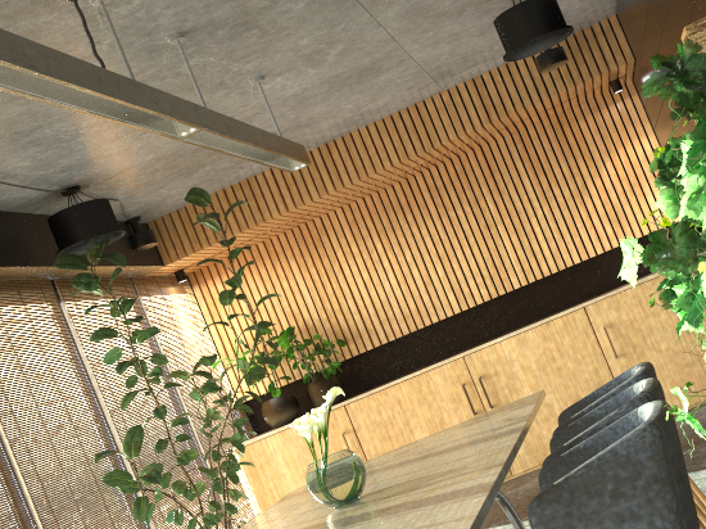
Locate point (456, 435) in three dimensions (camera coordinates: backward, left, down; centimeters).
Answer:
(-659, -60, 100)

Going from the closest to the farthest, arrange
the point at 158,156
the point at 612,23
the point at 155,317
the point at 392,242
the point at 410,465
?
the point at 410,465, the point at 158,156, the point at 612,23, the point at 155,317, the point at 392,242

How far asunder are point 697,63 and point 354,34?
5.78 m

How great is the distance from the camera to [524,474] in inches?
413

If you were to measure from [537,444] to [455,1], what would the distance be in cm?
461

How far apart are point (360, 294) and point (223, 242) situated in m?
2.66

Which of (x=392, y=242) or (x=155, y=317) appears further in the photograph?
(x=392, y=242)

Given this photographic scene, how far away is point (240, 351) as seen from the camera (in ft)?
38.5

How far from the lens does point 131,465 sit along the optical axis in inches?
355

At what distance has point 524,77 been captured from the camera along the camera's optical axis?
9949 millimetres

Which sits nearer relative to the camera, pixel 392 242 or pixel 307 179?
pixel 307 179

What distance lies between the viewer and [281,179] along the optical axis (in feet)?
34.2

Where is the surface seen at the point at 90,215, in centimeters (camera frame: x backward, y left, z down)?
(-822, 183, -34)

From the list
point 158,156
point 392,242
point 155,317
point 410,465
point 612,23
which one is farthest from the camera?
point 392,242

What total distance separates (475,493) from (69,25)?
295 centimetres

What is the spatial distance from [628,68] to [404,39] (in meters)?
2.97

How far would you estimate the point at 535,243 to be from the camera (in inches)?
435

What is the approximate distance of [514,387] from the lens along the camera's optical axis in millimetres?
10496

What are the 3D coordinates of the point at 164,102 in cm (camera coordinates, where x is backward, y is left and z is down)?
(-527, 84, -73)

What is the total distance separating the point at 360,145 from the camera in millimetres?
10281

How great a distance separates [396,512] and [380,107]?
5.79 meters

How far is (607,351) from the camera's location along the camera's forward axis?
10301 mm

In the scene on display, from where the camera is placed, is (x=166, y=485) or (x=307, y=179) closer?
(x=166, y=485)
